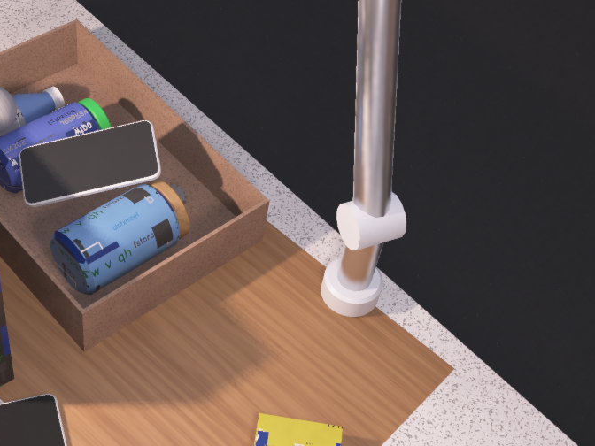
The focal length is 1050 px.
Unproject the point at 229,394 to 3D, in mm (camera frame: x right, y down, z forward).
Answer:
(-74, 186, 1142)

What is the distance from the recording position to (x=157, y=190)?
1202 millimetres

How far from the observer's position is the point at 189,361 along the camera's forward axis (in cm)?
116.1

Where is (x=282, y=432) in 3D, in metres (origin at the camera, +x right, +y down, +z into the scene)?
(-0.015, 0.218, 1.090)

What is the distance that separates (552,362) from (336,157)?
0.63m

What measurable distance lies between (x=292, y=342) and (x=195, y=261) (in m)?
0.14

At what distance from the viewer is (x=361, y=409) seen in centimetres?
115.2

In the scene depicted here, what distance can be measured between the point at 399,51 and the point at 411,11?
0.16 metres

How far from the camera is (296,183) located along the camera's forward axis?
2193 mm

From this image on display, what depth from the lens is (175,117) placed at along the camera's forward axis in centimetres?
128.9

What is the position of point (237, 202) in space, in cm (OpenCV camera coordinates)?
(-7.2, -2.5, 127.4)

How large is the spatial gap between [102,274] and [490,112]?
1.46 m

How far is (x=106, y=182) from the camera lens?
119.6cm

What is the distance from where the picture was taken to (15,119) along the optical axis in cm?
129.1

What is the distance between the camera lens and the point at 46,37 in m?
1.35

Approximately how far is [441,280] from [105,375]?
1.07m

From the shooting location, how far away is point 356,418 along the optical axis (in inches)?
45.03
